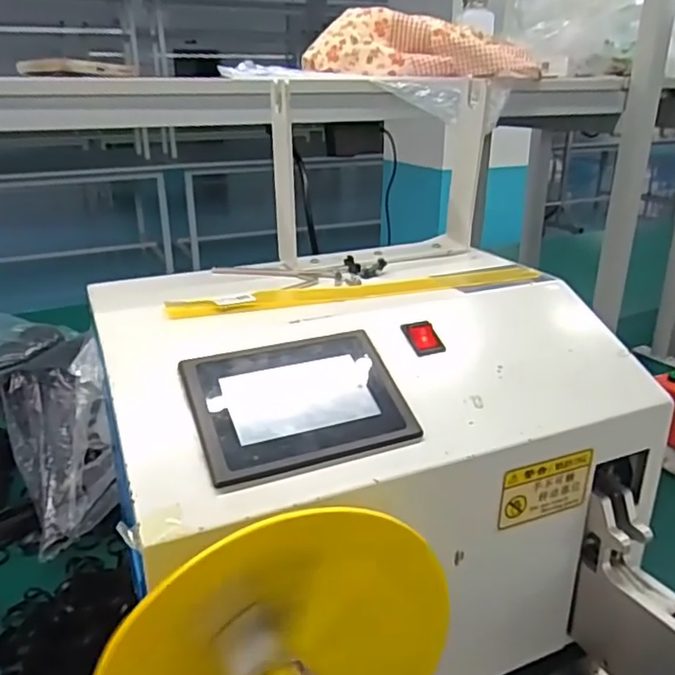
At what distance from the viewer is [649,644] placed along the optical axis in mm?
443

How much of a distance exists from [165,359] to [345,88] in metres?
0.453

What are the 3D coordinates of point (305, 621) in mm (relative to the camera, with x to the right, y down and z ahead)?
(-17, 149, 327)

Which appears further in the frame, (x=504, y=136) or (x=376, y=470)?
(x=504, y=136)

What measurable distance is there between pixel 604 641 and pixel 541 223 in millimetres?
1023

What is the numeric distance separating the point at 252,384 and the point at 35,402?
17.76 inches

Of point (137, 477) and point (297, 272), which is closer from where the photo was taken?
point (137, 477)

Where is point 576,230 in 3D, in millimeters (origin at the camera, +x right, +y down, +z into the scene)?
(506, -226, 1316)

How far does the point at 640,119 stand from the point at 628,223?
0.505ft

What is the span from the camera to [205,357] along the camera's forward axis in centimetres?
42.2

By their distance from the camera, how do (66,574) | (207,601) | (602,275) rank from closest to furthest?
(207,601) → (66,574) → (602,275)

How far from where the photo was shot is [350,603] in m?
0.332

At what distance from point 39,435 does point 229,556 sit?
1.663ft

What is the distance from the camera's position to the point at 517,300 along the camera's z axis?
20.95 inches

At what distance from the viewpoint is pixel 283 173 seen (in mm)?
575

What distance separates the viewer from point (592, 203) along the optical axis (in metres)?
1.234

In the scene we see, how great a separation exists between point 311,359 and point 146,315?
136 mm

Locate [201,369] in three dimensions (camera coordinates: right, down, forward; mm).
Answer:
(-91, 21, 411)

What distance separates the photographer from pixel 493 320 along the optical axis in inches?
20.05

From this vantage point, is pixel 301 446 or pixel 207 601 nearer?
pixel 207 601

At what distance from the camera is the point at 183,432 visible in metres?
0.381

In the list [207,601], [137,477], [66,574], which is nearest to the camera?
[207,601]

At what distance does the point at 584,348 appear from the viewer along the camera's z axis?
1.645ft
